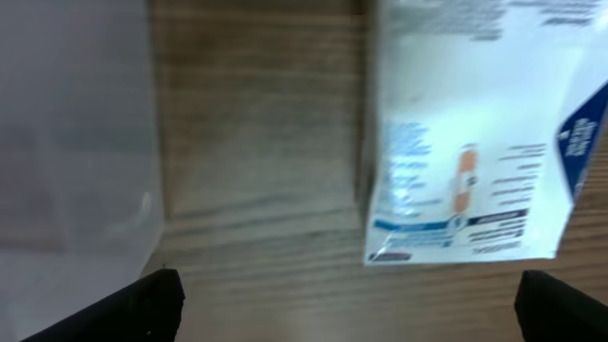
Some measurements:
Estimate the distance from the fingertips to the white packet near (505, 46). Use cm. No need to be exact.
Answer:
8cm
